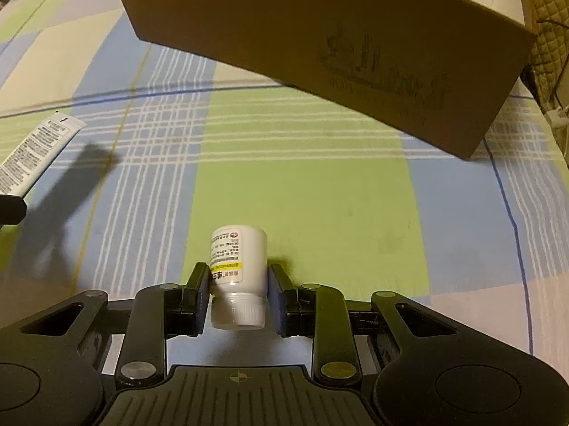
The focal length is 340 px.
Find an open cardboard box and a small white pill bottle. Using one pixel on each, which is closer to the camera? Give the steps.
Open cardboard box: pixel (285, 25), depth ≈ 21.6 cm
Small white pill bottle: pixel (239, 267), depth ≈ 13.5 cm
Comparison: 13.5 < 21.6
Answer: small white pill bottle
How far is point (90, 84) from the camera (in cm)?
31.3
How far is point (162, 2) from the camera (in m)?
0.264
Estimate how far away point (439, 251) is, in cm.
18.3
